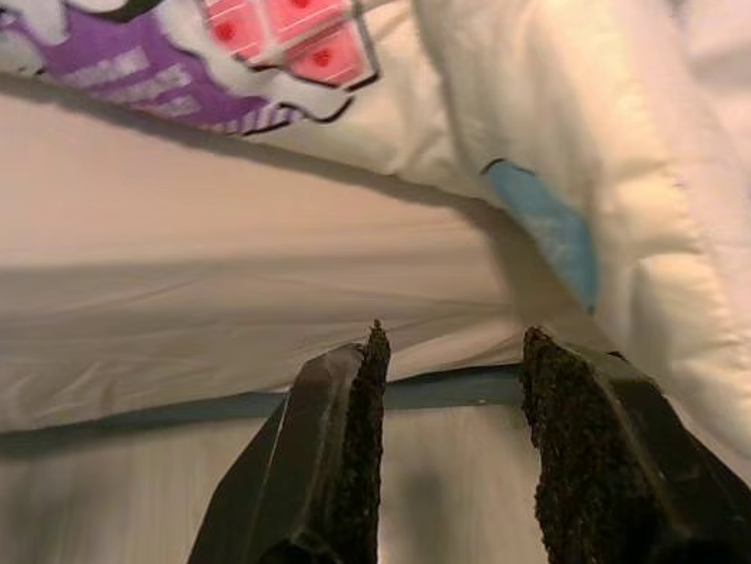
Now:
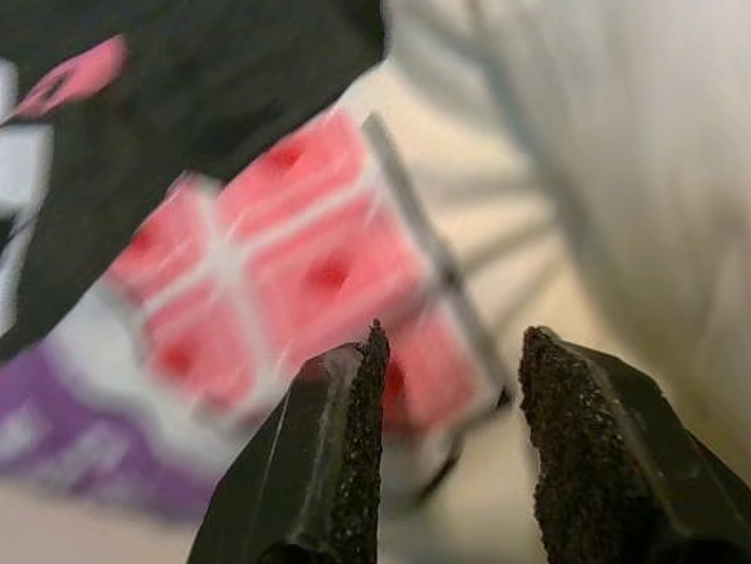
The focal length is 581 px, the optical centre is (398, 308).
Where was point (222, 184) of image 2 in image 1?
out of view
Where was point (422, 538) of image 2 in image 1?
[332, 143]
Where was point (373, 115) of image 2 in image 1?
out of view
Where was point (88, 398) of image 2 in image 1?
[173, 47]
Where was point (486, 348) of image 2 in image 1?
[370, 47]
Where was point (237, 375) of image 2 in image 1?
[254, 44]
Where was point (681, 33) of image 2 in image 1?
out of view
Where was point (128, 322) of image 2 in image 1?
[198, 9]
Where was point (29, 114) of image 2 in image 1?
out of view
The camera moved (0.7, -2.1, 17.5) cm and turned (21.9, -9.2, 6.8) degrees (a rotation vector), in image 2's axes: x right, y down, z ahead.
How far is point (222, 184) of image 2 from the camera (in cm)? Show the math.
In image 1: out of view, so can't triangulate
Estimated depth: about 13.5 cm
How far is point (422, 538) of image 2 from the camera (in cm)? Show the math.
In image 1: (332, 143)
Lens distortion: small
With the camera's turn undone = (332, 143) rotated by (-21.9, 9.2, -6.8) degrees = (422, 373)
Shift in y = 373 - 538 = -165 px
Pixels from centre = 373 - 308 = 65 px
Depth = (focal length * move down - pixels from centre * move ahead) / shift = (581 * (-2.1) - 65 * 17.5) / (-165) = (-1220.1 - 1137.5) / (-165) = -2357.6 / (-165) = 14.3 cm
